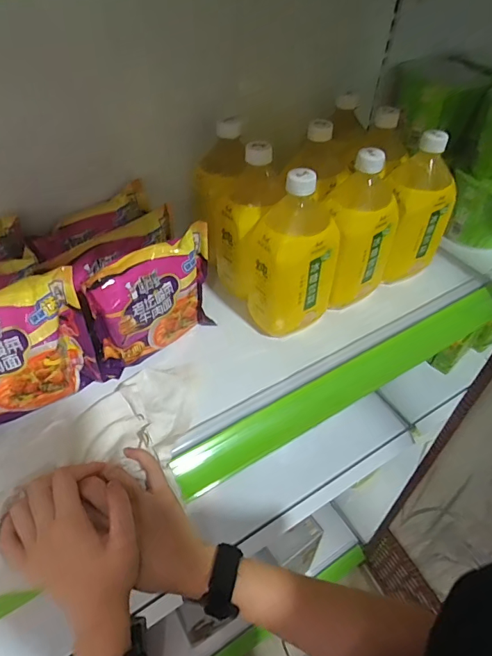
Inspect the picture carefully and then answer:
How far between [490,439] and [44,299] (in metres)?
0.74

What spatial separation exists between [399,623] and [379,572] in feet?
3.57

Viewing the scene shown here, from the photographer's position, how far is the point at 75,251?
1.551 feet

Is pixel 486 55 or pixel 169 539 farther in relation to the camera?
pixel 486 55

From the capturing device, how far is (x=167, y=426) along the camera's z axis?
460 mm

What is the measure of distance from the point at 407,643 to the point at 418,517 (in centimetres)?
75.8

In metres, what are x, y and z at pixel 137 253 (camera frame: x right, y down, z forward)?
(-0.116, -0.079, 0.462)

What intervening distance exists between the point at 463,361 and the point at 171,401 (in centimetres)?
79.2

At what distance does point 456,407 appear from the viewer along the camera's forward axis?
0.78m

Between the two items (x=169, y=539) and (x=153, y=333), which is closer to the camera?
(x=169, y=539)

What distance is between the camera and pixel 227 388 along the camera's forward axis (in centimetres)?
71.6

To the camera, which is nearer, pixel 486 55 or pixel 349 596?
pixel 349 596

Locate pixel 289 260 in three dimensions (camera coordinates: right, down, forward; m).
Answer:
(0.047, -0.073, 0.462)

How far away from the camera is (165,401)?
483 millimetres

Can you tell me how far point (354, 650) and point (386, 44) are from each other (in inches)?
29.14

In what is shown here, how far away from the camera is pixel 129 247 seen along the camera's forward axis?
1.642 ft

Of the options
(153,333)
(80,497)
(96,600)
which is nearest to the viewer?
(96,600)

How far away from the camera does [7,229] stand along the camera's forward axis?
1.574 feet

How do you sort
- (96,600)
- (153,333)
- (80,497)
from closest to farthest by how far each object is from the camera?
(96,600) → (80,497) → (153,333)

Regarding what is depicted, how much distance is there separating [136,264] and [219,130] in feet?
0.70

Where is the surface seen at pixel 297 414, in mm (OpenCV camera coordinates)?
(125, 209, 1041)

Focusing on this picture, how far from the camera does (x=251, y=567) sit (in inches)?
15.71

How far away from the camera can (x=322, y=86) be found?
2.233 feet
